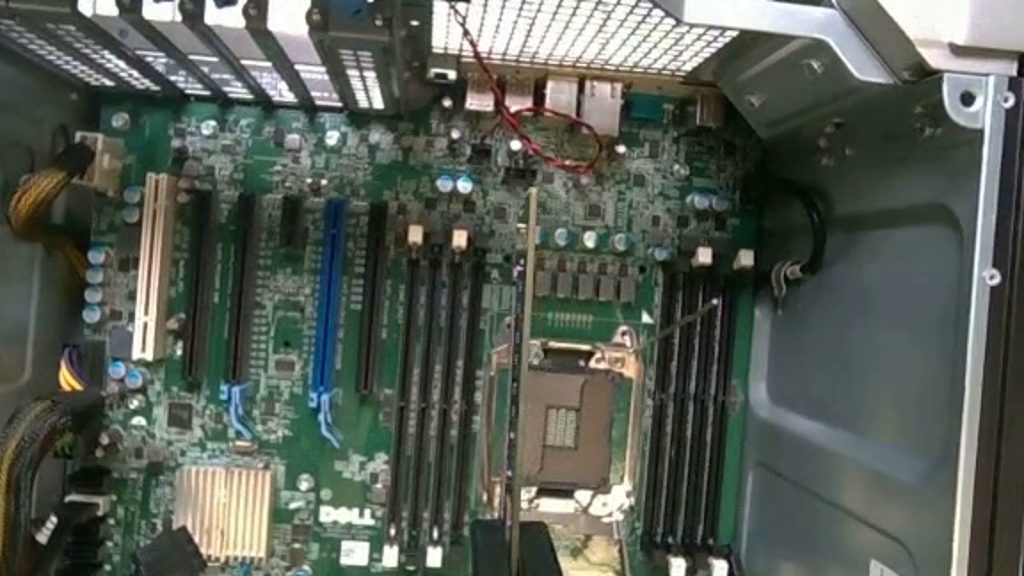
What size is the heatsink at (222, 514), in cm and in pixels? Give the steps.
Real size ≈ 4.5 cm
Edge pixels: (221, 563), (224, 468)
Size in pixels = √((224 − 221)² + (563 − 468)²) = 95 px
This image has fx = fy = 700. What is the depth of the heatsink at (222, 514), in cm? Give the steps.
Depth = focal length × real size / size in pixels = 700 × 4.5 / 95 = 33.2 cm
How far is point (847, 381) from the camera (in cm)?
27.2
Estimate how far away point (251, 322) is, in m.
0.332
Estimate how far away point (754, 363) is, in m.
0.344
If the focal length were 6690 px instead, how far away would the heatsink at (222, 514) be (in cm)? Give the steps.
Depth = focal length × real size / size in pixels = 6690 × 4.5 / 95 = 316.9 cm
